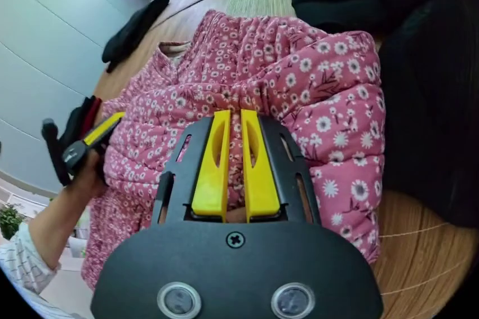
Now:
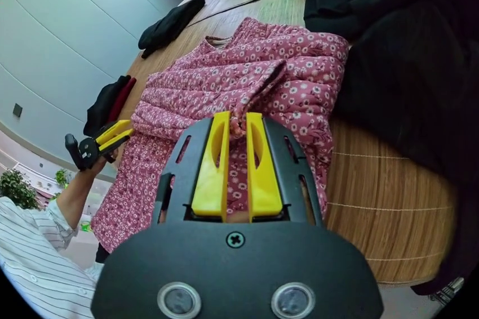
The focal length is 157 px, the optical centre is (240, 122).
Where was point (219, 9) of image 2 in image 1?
[183, 5]
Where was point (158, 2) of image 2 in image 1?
[124, 8]
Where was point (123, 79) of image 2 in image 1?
[88, 101]
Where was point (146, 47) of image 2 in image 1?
[110, 60]
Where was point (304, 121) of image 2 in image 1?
hidden
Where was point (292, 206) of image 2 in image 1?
on the gripper
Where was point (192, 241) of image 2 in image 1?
on the gripper
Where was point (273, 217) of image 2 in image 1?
on the gripper
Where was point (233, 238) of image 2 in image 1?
on the gripper
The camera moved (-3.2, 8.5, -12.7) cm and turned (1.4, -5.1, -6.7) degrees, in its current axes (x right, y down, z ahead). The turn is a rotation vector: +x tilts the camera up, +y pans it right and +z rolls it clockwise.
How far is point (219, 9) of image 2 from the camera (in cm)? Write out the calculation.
In image 1: (183, 5)
Lens distortion: too large to triangulate
Estimated depth ~ 72.0 cm
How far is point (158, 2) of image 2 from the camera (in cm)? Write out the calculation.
In image 1: (124, 8)
Lens distortion: too large to triangulate
Estimated depth ~ 184.3 cm
